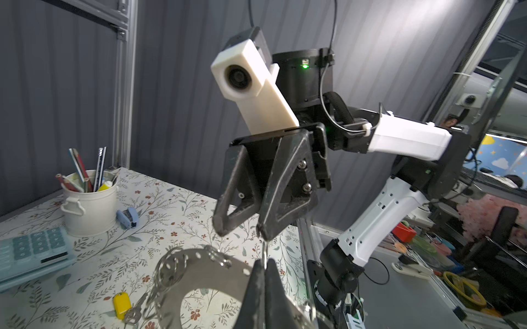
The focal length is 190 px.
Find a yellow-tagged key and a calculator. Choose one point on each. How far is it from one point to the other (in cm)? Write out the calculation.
Yellow-tagged key: at (121, 300), depth ≈ 33.9 cm
Calculator: at (46, 258), depth ≈ 34.0 cm
Offset in the image plane ≈ 15.7 cm
Depth offset = 34.0 − 33.9 = 0.1 cm
Total distance = √(offset in the image plane² + depth offset²) = √(15.7² + 0.1²) = 15.7 cm
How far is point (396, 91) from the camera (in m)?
0.60
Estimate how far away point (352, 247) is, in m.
0.42
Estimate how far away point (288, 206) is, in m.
0.16
